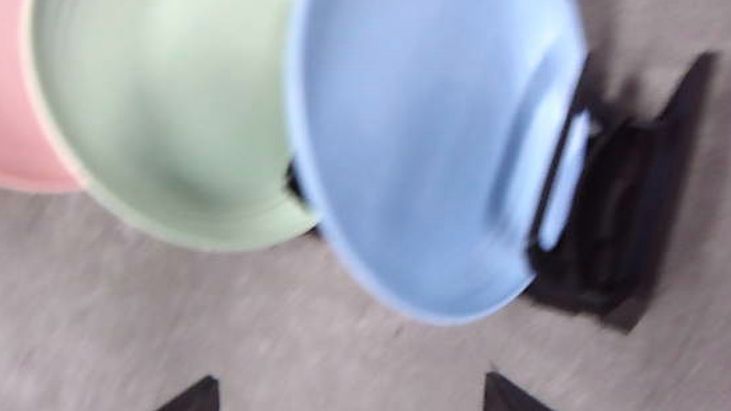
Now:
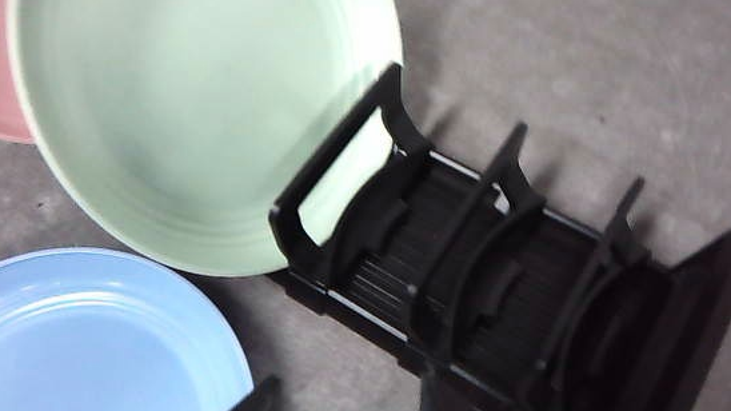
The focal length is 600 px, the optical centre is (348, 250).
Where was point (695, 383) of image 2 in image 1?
[667, 222]
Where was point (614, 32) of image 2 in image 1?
out of view
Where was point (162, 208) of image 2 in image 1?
[203, 204]
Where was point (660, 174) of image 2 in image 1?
[642, 31]
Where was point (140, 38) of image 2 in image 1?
[143, 73]
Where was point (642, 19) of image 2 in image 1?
out of view
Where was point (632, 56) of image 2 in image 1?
out of view
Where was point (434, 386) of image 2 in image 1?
on the gripper
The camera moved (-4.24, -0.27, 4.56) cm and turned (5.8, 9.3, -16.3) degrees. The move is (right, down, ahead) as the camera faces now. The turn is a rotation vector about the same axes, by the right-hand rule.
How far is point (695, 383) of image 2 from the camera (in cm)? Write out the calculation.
Match in image 1: (667, 222)
Lens distortion: small
Without the rotation = (667, 222) rotated by (-5.8, -9.3, 16.3) degrees = (541, 354)
Disparity in x = 541 − 695 = -154 px
Pixels from centre = 541 − 348 = 193 px
Depth = (focal length × move right − pixels from centre × move ahead) / disparity = (600 × (-4.24) − 193 × 4.56) / (-154) = (-2544 − 880.08) / (-154) = -3424.08 / (-154) = 22.2 cm
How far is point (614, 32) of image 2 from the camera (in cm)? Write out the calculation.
Match in image 1: out of view, so can't triangulate
Depth by eye ≈ 40.2 cm
